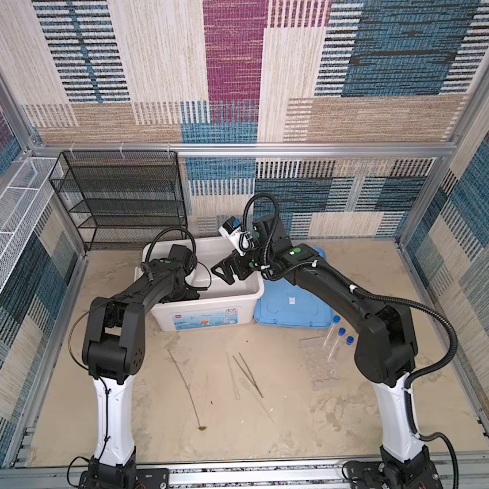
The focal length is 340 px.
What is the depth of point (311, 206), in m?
1.18
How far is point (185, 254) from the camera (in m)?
0.88
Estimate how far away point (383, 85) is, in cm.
86.7
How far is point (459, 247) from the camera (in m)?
0.98
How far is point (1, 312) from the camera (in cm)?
82.9
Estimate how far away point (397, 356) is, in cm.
56.4
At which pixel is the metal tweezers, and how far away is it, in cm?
(253, 381), 90.1 cm
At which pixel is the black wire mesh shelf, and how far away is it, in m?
(110, 196), 1.109 m
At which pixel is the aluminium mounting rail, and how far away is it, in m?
(305, 486), 0.752 m
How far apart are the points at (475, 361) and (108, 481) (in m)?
0.96
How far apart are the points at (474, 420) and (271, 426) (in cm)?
51.6
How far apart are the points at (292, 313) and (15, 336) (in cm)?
77.4
